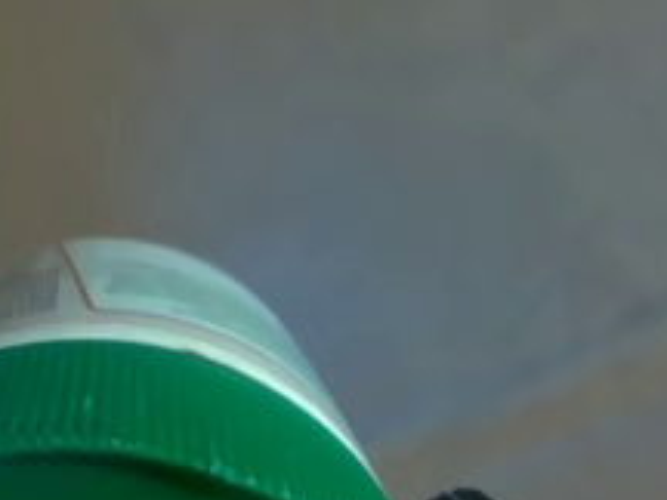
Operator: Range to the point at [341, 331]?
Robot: approximately 231 millimeters
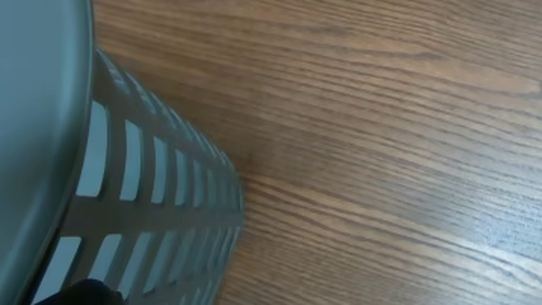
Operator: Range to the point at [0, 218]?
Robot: approximately 89 millimeters
